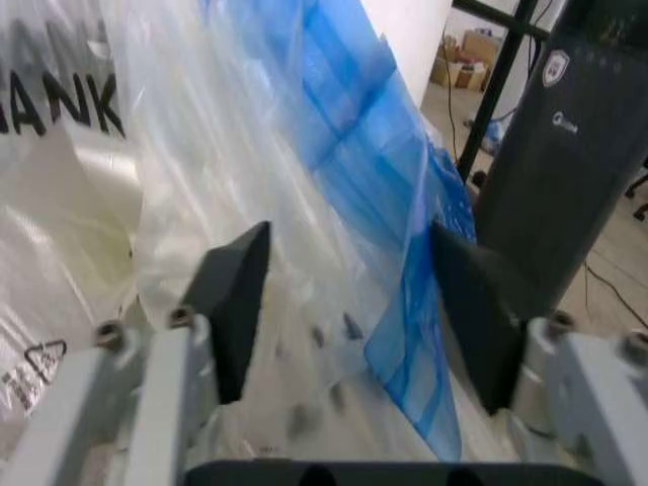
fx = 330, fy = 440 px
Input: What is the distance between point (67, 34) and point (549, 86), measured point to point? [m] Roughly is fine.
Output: Somewhere around 0.69 meters.
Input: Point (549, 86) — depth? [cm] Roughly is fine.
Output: 58 centimeters.
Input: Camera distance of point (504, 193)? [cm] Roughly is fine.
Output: 65 centimeters.
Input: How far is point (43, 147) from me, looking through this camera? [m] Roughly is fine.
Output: Approximately 0.22 meters.
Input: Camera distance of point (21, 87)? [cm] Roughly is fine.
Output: 21 centimeters from the camera.
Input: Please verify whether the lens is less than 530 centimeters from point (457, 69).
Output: Yes
